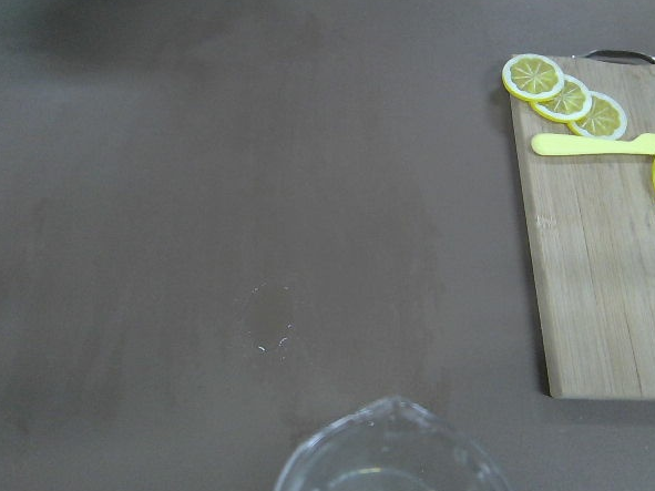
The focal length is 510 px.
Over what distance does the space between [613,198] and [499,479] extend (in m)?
0.26

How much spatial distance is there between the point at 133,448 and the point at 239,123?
28.9cm

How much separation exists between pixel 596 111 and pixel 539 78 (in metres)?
0.06

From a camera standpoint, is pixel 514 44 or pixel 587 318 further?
pixel 514 44

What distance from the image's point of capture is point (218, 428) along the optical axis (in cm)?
37.6

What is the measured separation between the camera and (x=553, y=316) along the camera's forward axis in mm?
404

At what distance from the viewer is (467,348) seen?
0.41 meters

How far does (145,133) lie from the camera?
471mm

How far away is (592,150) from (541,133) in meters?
0.05

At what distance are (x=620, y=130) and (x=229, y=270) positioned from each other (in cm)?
37.6

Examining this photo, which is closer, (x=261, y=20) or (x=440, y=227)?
(x=440, y=227)

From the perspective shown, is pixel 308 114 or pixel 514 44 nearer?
pixel 308 114

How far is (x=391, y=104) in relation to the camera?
1.632 feet

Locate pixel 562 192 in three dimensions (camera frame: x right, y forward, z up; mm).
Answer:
(206, 447, 47)

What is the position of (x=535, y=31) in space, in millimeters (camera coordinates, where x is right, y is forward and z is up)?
(221, 543, 227)

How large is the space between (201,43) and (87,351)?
314 mm

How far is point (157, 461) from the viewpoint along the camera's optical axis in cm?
36.5

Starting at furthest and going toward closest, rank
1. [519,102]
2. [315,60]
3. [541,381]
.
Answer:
[315,60]
[519,102]
[541,381]

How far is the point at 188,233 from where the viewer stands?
1.427 feet

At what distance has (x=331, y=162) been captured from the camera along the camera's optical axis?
1.539 feet

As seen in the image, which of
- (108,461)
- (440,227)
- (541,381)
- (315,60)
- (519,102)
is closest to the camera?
(108,461)

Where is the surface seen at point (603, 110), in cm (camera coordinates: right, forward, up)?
(25.9, 47.9, 12.7)

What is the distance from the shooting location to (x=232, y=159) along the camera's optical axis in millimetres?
465
